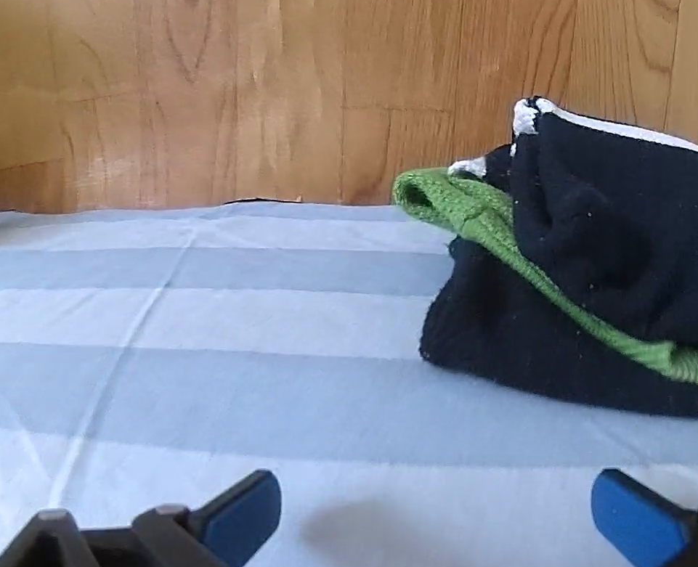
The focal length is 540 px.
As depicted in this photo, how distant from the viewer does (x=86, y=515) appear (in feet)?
0.487

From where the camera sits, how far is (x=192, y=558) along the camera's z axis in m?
0.076

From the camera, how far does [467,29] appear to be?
14.22 inches

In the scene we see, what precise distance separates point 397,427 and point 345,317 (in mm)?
78

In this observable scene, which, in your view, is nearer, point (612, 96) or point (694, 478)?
point (694, 478)

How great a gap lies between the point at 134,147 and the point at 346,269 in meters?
0.240

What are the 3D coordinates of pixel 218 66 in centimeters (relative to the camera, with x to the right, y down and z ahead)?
(-10.5, -16.8, 38.7)

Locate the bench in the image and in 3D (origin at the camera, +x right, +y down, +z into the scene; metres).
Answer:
(138, 303), at (-0.112, 0.008, 0.271)

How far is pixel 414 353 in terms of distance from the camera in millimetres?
226

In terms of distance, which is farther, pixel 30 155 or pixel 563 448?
pixel 30 155

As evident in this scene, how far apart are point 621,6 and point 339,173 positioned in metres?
0.257

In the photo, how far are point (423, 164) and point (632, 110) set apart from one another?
174mm

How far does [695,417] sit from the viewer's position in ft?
0.592

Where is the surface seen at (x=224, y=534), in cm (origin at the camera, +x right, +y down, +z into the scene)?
(-2.8, 5.2, 10.4)

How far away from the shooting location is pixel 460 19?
0.358 meters

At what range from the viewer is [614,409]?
0.618ft

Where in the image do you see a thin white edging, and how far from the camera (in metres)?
(641,133), 0.313 metres

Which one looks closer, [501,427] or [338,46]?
[501,427]

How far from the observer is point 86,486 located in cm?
16.0
